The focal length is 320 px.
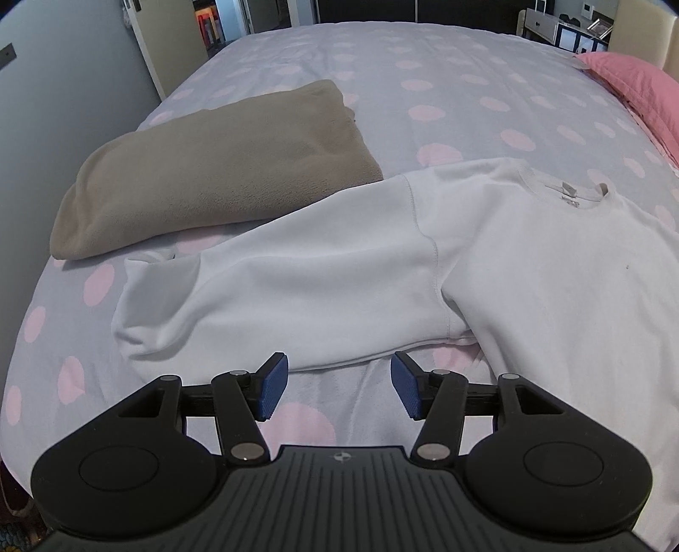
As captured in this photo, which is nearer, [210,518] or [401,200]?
[210,518]

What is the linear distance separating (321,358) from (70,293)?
0.415 m

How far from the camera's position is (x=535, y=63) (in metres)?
0.745

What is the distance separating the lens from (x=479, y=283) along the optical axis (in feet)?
1.001

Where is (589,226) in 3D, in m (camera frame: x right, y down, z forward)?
(0.359, -0.079, 0.343)

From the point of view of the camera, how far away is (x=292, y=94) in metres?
0.429

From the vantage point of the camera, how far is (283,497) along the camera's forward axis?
0.155 ft

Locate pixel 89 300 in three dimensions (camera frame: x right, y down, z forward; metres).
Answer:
(-0.357, 0.026, 0.346)

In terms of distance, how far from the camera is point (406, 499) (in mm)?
47

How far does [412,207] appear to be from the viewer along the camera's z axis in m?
0.364

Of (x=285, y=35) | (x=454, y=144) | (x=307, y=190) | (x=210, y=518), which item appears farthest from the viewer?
(x=285, y=35)

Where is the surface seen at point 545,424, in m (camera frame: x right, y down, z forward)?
(0.052, 0.036, 0.061)

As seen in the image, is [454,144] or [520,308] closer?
[520,308]

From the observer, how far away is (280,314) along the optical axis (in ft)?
1.009

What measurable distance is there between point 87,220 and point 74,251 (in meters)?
0.056

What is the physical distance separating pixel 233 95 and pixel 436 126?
0.494 metres

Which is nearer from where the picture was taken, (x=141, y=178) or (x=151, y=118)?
(x=141, y=178)

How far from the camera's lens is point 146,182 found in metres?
0.350

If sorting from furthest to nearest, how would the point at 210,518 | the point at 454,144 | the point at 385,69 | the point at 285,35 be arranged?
the point at 285,35, the point at 385,69, the point at 454,144, the point at 210,518

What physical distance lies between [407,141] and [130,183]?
423 millimetres

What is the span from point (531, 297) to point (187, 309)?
36.8 cm

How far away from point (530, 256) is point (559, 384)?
154mm

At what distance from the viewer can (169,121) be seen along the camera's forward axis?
42.3 cm
